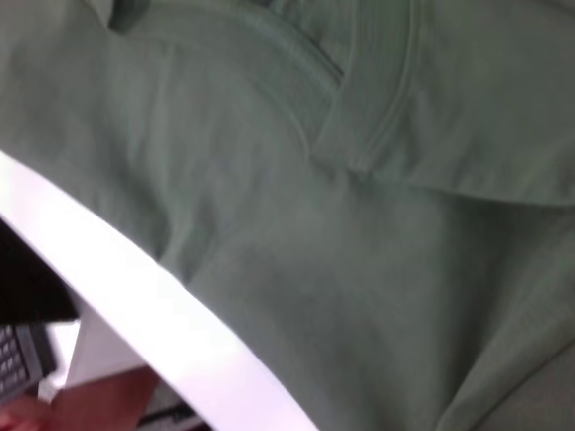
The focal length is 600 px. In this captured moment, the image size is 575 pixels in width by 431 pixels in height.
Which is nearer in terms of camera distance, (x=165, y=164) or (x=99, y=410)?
(x=165, y=164)

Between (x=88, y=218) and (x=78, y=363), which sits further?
(x=78, y=363)

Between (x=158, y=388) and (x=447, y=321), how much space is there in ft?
3.433

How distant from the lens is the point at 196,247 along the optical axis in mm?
309

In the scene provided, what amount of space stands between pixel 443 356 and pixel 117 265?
0.639 feet

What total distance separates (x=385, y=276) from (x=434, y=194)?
1.58 inches

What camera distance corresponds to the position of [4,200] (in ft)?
1.345

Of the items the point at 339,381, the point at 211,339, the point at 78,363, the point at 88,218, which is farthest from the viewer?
the point at 78,363

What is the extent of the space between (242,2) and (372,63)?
0.078 meters

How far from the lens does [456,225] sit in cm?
23.3

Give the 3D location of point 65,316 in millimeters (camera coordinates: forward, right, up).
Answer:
(696, -254, -115)

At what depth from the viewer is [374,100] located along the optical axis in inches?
9.69

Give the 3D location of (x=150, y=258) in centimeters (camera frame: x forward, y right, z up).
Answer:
(33.3, -7.5, -2.4)

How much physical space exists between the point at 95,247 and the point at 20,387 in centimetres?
49.0

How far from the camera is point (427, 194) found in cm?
24.0

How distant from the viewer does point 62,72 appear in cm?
37.2

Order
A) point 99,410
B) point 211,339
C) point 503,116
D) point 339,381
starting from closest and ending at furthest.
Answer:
point 503,116 → point 339,381 → point 211,339 → point 99,410

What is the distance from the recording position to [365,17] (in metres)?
0.248

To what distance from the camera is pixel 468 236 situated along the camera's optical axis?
0.231m

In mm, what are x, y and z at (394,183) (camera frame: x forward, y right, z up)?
(248, 44, 13)

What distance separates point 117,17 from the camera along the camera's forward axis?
332 millimetres

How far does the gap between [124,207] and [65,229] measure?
0.058 metres

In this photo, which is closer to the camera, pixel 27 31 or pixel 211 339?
pixel 211 339
